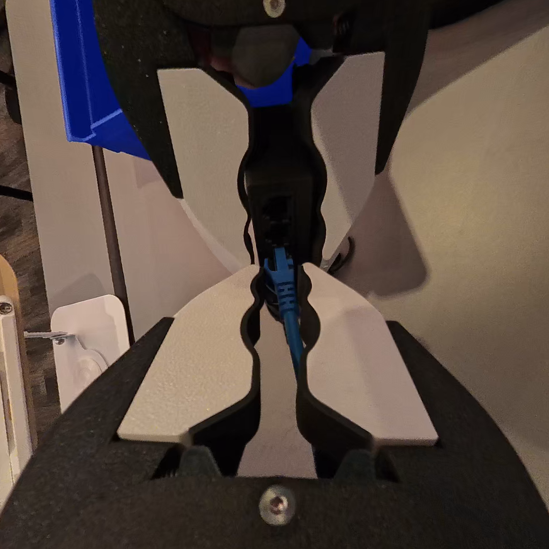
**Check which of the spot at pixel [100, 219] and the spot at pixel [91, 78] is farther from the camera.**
the spot at pixel [100, 219]

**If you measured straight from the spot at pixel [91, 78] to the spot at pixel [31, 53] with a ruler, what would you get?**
31.5 centimeters

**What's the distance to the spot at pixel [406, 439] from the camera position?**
6.1 centimeters

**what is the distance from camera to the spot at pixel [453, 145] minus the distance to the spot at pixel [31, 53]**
-27.8 centimeters

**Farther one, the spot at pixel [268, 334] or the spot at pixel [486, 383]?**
the spot at pixel [268, 334]

